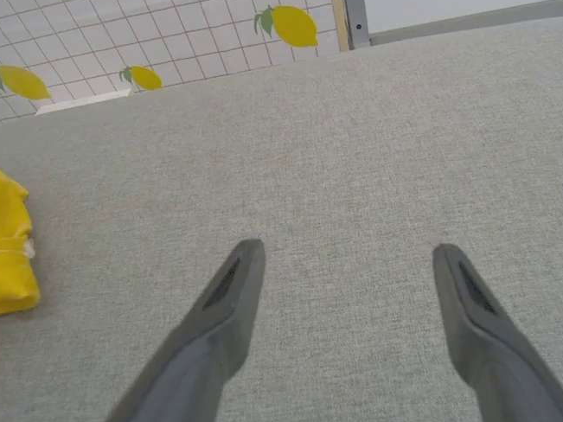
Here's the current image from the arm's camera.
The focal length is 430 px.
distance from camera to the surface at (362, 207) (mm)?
~242 mm.
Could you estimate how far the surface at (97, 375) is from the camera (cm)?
~21.5 cm.
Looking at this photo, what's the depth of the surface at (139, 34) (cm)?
~87.7 cm.
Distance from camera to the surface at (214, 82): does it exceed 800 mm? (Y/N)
N.
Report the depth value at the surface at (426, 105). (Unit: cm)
~30.0 cm.
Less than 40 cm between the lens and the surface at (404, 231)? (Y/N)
Y.
